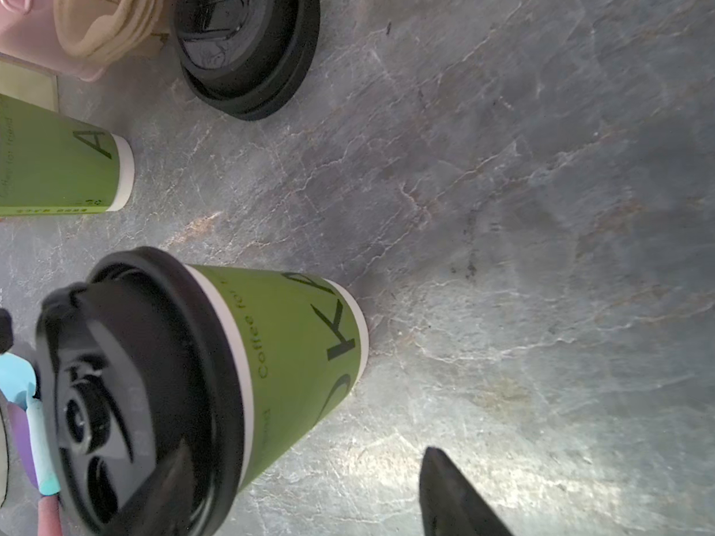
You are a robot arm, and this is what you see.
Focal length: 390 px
What's the distance from my viewpoint to the takeout coffee @ (x=285, y=359)?
0.124 metres

What is the distance between the camera and the surface at (x=263, y=396)?
0.112 metres

Looking at this photo, would you say the surface at (x=526, y=391) is nearer to the camera than the surface at (x=119, y=369)? Answer yes or no.
No

I'd like to know which is nearer the camera: the surface at (x=345, y=467) or the surface at (x=438, y=161).
The surface at (x=438, y=161)

Along the viewing direction, how far away is the surface at (x=458, y=41)?
0.174 metres

how far away is the surface at (x=364, y=279) from the camera in this shot
0.200 metres

